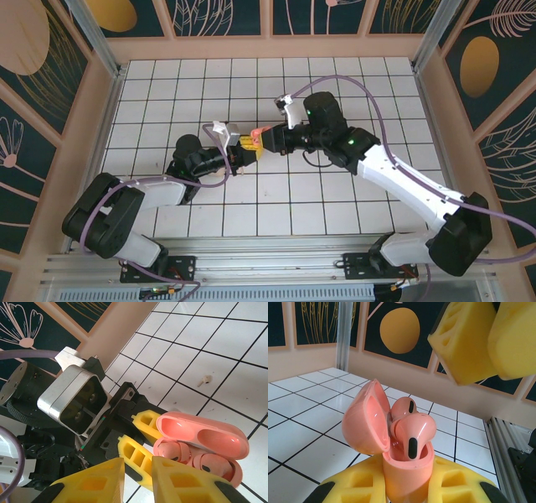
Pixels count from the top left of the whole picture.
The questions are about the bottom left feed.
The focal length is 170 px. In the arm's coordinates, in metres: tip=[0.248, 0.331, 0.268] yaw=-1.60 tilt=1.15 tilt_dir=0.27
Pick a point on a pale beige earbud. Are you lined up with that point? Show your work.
Pale beige earbud: pixel (205, 379)
Going straight down, the gripper lands at: (224, 497)
Offset right in the image ≈ 0.028 m, ignoring height (the point only appears left of the landing spot because of the viewpoint)
Offset up in the image ≈ 0.227 m
Image right, in the arm's axes = (cos(yaw), sin(yaw)) = (cos(-1.60), sin(-1.60)) = (-0.029, -1.000)
Image up, in the arm's axes = (-sin(yaw), cos(yaw)) = (1.000, -0.029)
Move = offset right × image right + offset up × image up = 0.028 × (-0.029, -1.000) + 0.227 × (1.000, -0.029) = (0.226, -0.035) m
Goal = tip + move = (0.248, 0.331) + (0.226, -0.035) = (0.474, 0.296) m
Distance to move = √(0.226² + (-0.035)²) = 0.229 m
Lined up (within 0.02 m)? 0.229 ≥ 0.02, so no
